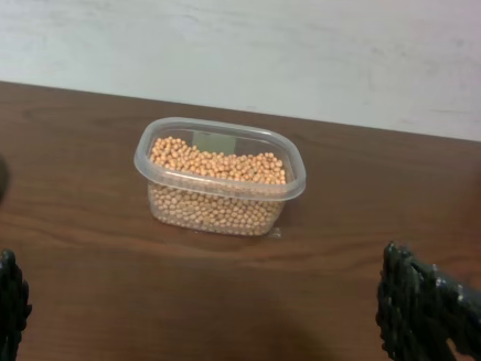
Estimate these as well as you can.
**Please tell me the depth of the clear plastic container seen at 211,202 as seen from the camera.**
12.6 inches

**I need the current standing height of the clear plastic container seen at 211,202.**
2.8 inches

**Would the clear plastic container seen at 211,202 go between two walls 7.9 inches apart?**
Yep

